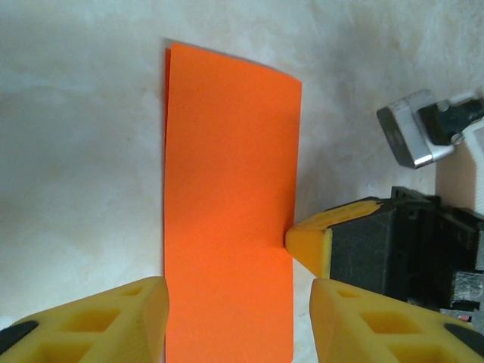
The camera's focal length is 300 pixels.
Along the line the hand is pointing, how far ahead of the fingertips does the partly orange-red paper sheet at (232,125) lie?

10.5 cm

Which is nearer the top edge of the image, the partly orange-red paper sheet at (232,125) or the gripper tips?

the partly orange-red paper sheet at (232,125)

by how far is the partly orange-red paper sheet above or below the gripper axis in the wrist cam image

2.6 cm up

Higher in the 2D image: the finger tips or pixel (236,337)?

the finger tips

